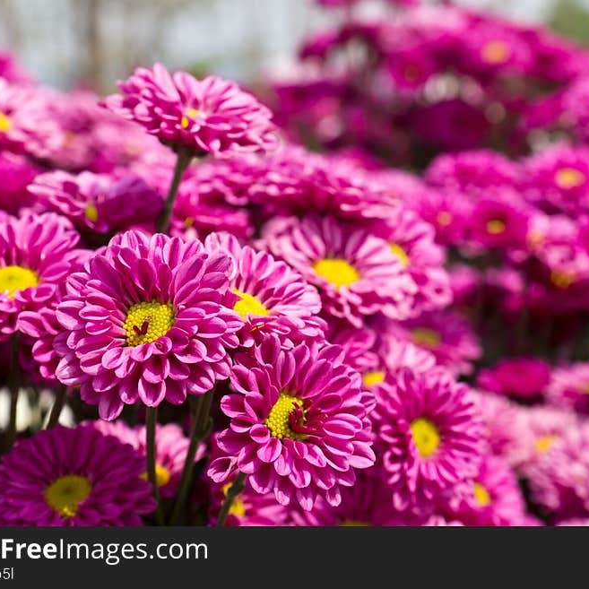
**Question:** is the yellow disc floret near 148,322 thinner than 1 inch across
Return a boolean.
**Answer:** true

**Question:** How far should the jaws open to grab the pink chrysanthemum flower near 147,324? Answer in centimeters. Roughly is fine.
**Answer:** Maybe 6 centimeters.

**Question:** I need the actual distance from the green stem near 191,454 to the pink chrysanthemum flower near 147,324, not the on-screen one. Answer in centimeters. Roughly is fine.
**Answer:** My estimate is 6 centimeters.

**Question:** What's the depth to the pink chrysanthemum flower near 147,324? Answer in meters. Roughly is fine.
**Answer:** Depth: 0.35 meters.

